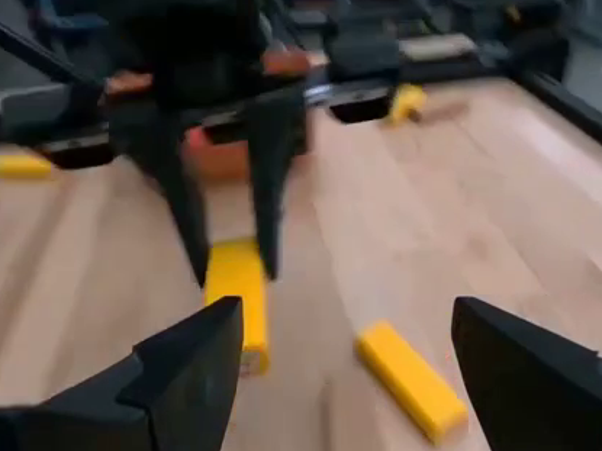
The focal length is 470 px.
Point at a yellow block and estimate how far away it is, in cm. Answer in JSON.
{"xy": [427, 398], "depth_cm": 25.0}
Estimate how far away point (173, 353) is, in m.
0.074
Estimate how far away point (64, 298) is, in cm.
35.4
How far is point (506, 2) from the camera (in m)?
2.146
